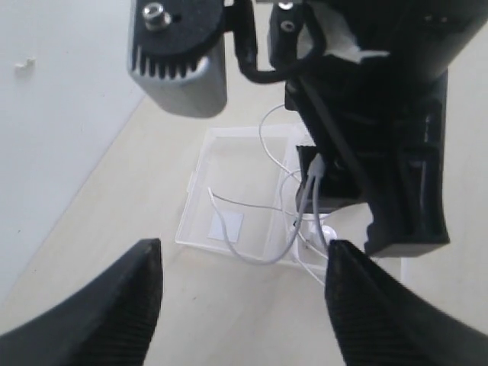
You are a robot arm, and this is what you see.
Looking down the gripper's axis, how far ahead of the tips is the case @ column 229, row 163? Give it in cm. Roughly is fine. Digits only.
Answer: 22
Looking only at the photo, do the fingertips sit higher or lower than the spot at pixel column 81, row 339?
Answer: higher
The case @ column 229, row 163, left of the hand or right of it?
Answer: left
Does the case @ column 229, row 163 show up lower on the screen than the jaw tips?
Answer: no
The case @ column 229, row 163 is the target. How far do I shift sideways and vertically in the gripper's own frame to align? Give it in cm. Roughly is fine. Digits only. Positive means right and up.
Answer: [-1, -5]
